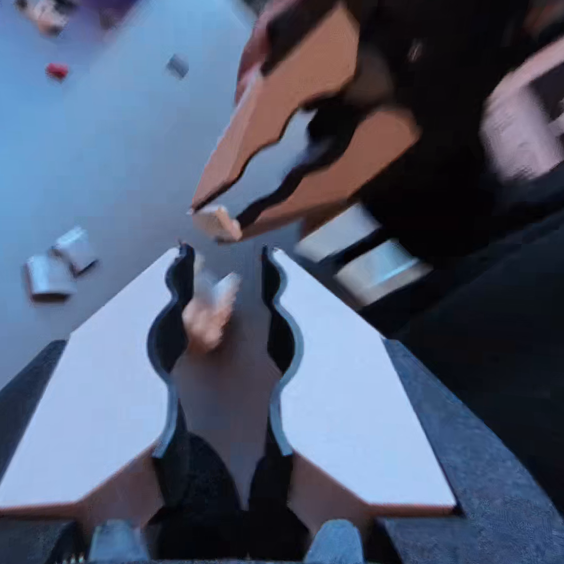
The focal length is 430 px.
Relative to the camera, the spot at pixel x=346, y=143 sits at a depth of 200 millimetres.
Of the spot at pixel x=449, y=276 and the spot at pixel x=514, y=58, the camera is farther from the spot at pixel x=449, y=276.
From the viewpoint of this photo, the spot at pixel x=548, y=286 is 251 millimetres away.
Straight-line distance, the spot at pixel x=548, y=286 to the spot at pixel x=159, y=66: 297 millimetres.
